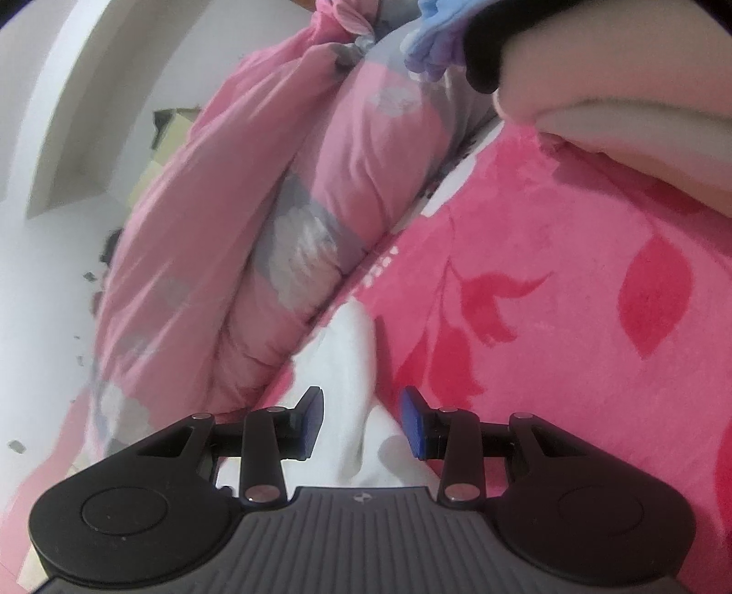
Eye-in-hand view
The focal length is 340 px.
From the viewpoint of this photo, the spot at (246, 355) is 48.3 cm away.
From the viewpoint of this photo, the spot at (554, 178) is 20.4 cm away.
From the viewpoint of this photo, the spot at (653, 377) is 8.7 cm away.
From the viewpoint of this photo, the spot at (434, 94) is 33.4 cm away.
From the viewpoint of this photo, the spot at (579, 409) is 11.0 cm away.
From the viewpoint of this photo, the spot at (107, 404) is 44.1 cm away.
